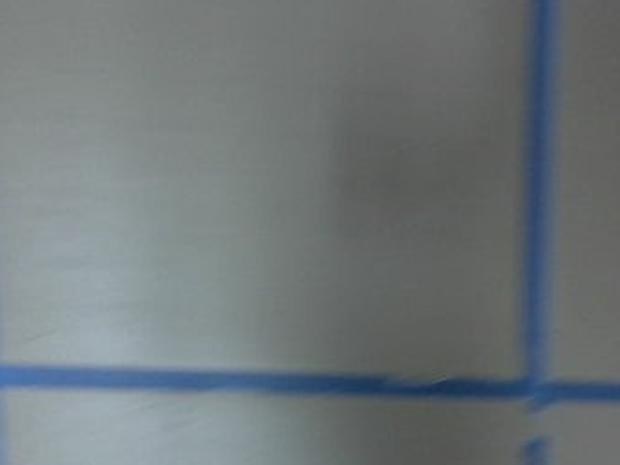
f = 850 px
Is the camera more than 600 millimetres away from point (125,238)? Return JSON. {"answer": false}
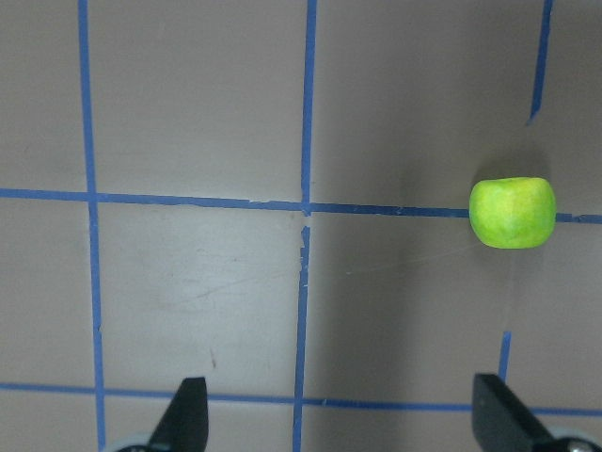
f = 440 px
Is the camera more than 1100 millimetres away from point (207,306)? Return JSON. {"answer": false}
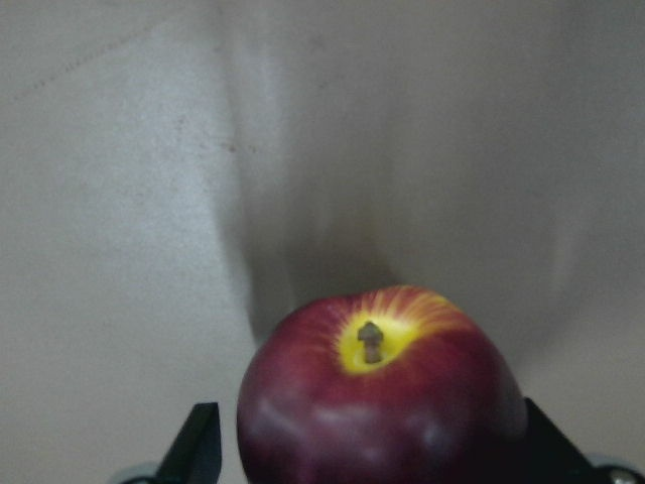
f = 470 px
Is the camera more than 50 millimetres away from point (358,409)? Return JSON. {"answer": true}
